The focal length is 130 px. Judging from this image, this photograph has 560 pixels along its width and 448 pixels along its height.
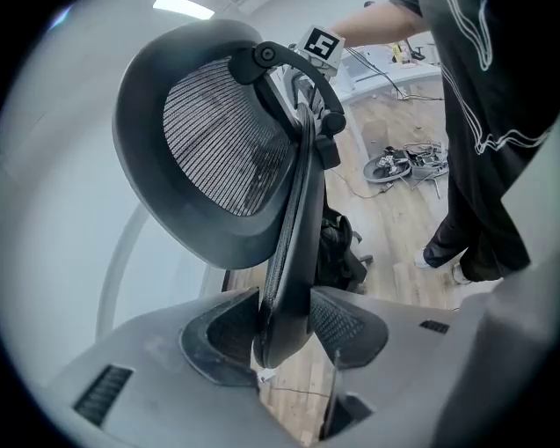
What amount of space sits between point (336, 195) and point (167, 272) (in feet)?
6.756

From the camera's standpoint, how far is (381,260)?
0.793 meters

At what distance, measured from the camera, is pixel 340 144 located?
1607mm

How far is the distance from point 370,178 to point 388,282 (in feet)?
2.953

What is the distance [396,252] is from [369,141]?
1.095m

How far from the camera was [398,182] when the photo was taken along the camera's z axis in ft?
2.952

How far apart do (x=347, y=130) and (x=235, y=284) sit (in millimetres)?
2833

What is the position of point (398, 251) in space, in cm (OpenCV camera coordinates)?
(82.9, 19.3, 73.6)

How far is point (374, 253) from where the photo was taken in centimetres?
85.2

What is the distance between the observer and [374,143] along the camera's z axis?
1.064 m

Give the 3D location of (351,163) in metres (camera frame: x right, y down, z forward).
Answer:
(0.823, -0.703, 1.347)

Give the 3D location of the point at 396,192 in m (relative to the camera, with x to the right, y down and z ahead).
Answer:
(0.981, -0.267, 0.894)

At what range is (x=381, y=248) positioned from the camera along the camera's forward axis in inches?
32.51

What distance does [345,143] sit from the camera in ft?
5.058

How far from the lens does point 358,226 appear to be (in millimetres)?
1022

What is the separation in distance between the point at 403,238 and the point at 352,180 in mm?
759

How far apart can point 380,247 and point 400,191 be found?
527 millimetres

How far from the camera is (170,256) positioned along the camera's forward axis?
128.1 cm
